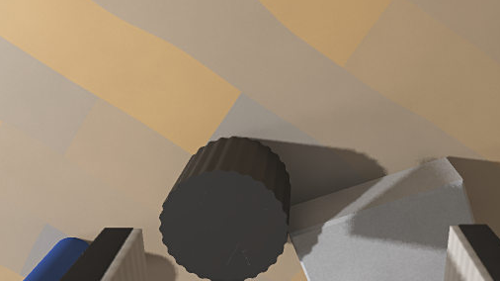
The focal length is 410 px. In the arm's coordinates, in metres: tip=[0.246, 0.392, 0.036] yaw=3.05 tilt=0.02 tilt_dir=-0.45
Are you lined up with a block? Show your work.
Block: pixel (379, 234)
Where the gripper would land: (298, 156)
Gap right in the picture: about 0.029 m
Gap up in the picture: about -0.021 m
Picture right, in the arm's axes = (cos(yaw), sin(yaw)) = (cos(3.05), sin(3.05)) = (-0.996, 0.091)
Picture up, in the arm's axes = (-sin(yaw), cos(yaw)) = (-0.091, -0.996)
Move = gap right * picture right + gap up * picture up = 0.029 * (-0.996, 0.091) + (-0.021) * (-0.091, -0.996) = (-0.027, 0.024) m
New position = tip + move = (0.246, 0.392) + (-0.027, 0.024) = (0.219, 0.416) m
Distance to move = sqrt((-0.027)^2 + 0.024^2) = 0.036 m
Lined up (within 0.02 m)? 0.036 >= 0.02, so no
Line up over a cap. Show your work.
Cap: pixel (228, 211)
Where the gripper would land: (298, 156)
Gap right in the picture: about -0.024 m
Gap up in the picture: about -0.006 m
Picture right, in the arm's axes = (cos(yaw), sin(yaw)) = (cos(3.05), sin(3.05)) = (-0.996, 0.091)
Picture up, in the arm's axes = (-sin(yaw), cos(yaw)) = (-0.091, -0.996)
Move = gap right * picture right + gap up * picture up = -0.024 * (-0.996, 0.091) + (-0.006) * (-0.091, -0.996) = (0.024, 0.004) m
New position = tip + move = (0.246, 0.392) + (0.024, 0.004) = (0.270, 0.396) m
Distance to move = sqrt(0.024^2 + 0.004^2) = 0.024 m
Lined up already (within 0.02 m)? 0.024 >= 0.02, so no
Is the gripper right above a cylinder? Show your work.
Cylinder: pixel (45, 275)
Where the gripper would land: (298, 156)
Gap right in the picture: about -0.093 m
Gap up in the picture: about -0.037 m
Picture right, in the arm's axes = (cos(yaw), sin(yaw)) = (cos(3.05), sin(3.05)) = (-0.996, 0.091)
Picture up, in the arm's axes = (-sin(yaw), cos(yaw)) = (-0.091, -0.996)
Move = gap right * picture right + gap up * picture up = -0.093 * (-0.996, 0.091) + (-0.037) * (-0.091, -0.996) = (0.096, 0.028) m
New position = tip + move = (0.246, 0.392) + (0.096, 0.028) = (0.342, 0.420) m
Distance to move = sqrt(0.096^2 + 0.028^2) = 0.100 m
Lined up (within 0.02 m)? 0.100 >= 0.02, so no
